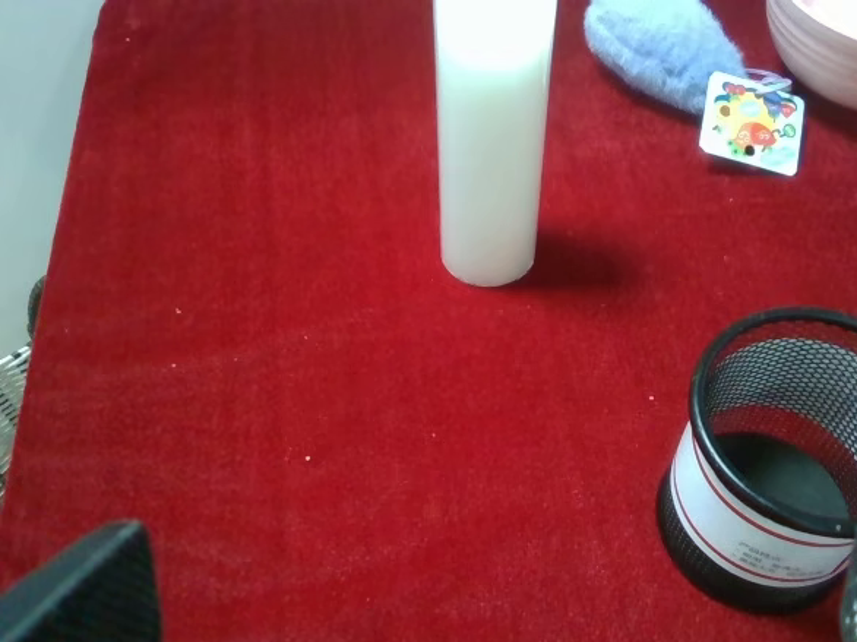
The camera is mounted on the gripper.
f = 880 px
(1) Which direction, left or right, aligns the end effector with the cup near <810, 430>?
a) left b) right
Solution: b)
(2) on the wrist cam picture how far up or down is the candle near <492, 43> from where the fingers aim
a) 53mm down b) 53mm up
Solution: b)
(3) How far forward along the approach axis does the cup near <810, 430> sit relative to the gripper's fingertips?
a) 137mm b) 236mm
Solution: b)
